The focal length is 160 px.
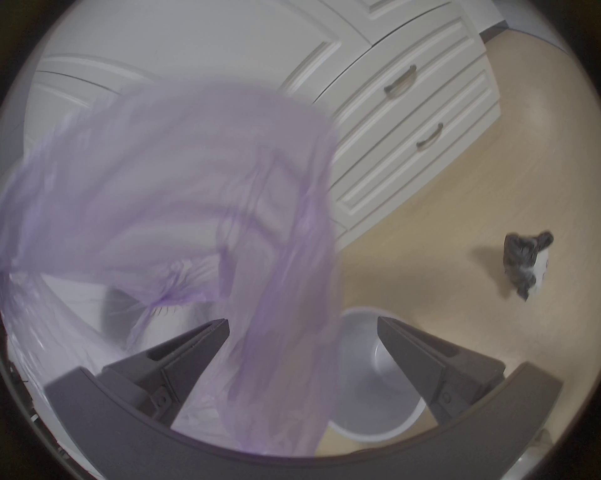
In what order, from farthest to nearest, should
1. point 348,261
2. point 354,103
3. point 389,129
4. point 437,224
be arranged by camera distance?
point 348,261 → point 437,224 → point 389,129 → point 354,103

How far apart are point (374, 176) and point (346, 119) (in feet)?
0.613

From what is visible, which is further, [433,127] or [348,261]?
[348,261]

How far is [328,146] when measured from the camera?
1.179ft

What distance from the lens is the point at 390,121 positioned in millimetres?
309

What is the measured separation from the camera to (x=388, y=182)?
0.445m

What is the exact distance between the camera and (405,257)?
1.458ft

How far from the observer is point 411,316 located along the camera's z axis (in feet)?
1.182

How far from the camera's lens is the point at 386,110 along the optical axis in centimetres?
29.1

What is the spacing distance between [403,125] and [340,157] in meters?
0.192

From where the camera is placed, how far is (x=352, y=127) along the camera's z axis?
32.3 cm

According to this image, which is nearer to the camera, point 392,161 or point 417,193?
point 392,161

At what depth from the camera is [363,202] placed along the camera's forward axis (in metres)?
0.492

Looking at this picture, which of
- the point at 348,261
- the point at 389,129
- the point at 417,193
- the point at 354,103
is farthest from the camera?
the point at 348,261

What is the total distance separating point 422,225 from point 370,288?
26.4 cm

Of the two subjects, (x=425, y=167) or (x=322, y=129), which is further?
(x=425, y=167)

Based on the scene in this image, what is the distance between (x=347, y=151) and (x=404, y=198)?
293mm

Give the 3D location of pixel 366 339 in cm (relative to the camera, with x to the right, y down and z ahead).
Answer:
(16.7, 24.8, 35.3)

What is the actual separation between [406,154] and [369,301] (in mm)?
461

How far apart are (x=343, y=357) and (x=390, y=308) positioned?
0.201 metres

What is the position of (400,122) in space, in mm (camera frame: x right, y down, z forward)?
(252, -298, 312)

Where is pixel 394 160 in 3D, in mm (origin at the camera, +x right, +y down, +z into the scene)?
(269, -228, 391)

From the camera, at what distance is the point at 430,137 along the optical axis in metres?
0.334
